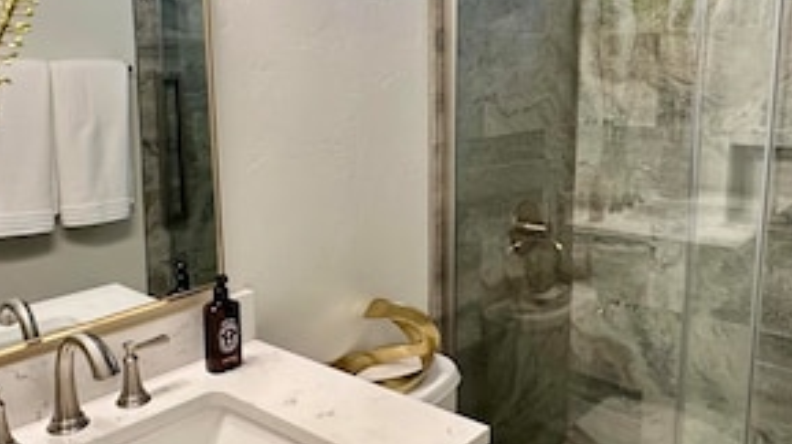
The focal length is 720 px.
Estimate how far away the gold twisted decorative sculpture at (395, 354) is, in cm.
154.2
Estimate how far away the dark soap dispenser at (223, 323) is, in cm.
122.3
